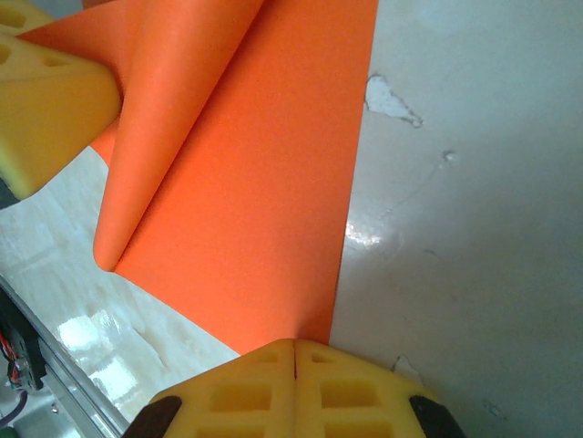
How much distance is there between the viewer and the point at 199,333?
123 mm

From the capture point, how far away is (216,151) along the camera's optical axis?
0.09m

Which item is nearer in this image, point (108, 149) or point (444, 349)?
point (444, 349)

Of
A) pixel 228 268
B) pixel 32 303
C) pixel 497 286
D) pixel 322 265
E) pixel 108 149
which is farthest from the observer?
pixel 32 303

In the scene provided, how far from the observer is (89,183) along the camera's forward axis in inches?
5.72

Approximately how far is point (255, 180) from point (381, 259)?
3.4cm

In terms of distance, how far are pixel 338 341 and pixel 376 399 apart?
0.02m

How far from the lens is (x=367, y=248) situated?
0.234 ft

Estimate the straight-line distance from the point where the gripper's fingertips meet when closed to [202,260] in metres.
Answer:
0.04

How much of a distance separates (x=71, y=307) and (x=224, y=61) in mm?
202

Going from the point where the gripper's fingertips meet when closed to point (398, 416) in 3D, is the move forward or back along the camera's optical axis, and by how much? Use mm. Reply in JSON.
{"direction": "back", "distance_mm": 35}

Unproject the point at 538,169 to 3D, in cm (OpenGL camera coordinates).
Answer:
(3.5, 0.8, -5.0)

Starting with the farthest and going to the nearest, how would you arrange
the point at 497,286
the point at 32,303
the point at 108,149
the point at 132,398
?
the point at 32,303 > the point at 132,398 > the point at 108,149 > the point at 497,286

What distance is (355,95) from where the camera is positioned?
0.208 feet

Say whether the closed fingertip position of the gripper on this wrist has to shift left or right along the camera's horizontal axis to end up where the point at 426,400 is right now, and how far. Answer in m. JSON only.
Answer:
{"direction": "right", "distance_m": 0.023}

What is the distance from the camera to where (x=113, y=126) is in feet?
0.37

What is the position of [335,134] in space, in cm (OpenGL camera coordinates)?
(0.8, 1.7, -6.8)

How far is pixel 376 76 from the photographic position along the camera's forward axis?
61mm

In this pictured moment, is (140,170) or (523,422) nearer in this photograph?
(523,422)

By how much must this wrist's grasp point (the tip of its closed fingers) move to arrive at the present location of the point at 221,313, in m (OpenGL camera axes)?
(-0.022, 0.008, -0.016)

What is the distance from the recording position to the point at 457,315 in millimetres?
64

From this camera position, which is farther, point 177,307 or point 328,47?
point 177,307

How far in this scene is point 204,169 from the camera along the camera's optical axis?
9.3cm

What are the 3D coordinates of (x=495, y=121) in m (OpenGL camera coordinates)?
(0.030, 0.015, -0.052)

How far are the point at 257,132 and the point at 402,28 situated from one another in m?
0.04

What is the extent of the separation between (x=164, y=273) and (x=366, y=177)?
8.6cm

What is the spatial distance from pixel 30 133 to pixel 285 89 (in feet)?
0.21
